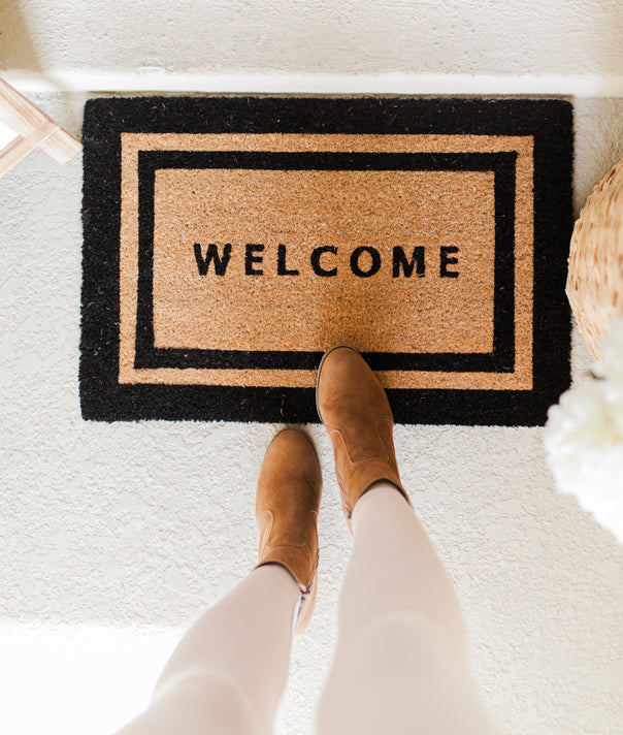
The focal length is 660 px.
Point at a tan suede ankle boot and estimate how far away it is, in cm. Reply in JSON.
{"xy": [291, 513], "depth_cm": 91.9}
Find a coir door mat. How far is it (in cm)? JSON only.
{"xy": [324, 254], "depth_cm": 97.2}
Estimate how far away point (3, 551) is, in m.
0.997
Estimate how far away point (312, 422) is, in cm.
99.3
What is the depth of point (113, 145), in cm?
96.8
